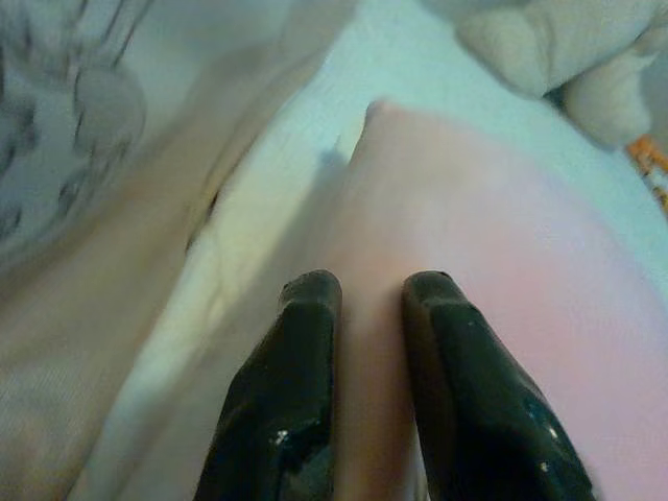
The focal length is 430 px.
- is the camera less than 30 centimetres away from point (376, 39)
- Nope.
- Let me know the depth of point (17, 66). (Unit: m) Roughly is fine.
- 0.09 metres, roughly.
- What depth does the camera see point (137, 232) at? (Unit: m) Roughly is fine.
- Estimated at 0.22 metres.
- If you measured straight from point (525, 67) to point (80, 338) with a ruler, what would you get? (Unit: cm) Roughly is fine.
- Roughly 94 centimetres in a straight line.
